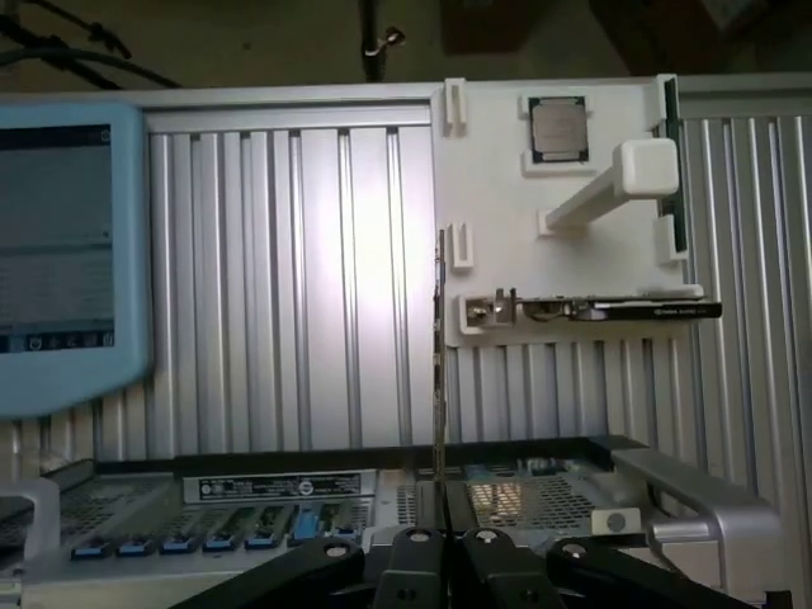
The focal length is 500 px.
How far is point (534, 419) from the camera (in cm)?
39.9
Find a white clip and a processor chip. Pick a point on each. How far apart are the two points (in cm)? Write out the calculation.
White clip: at (454, 95), depth ≈ 39.3 cm
Processor chip: at (560, 140), depth ≈ 38.9 cm
Gap across the image ≈ 9.0 cm
Depth gap = 39.3 − 38.9 = 0.4 cm
Straight-line distance = √(gap across the image² + depth gap²) = √(9.0² + 0.4²) = 9.0 cm
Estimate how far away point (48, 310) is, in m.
0.356
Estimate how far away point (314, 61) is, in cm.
128.7
